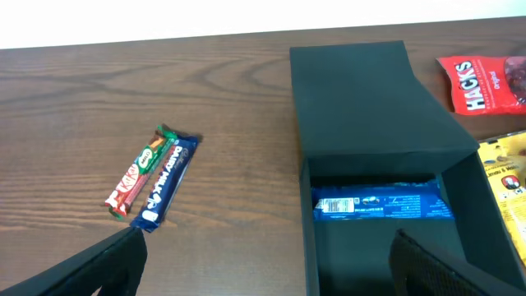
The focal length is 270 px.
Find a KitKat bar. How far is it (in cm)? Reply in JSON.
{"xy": [121, 198], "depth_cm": 36.7}
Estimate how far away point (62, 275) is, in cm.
6.1
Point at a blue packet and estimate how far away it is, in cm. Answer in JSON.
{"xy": [399, 201], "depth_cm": 31.9}
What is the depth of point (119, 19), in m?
0.499
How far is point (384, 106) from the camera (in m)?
0.373
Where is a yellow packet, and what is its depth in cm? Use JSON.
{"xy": [503, 149], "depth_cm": 35.1}
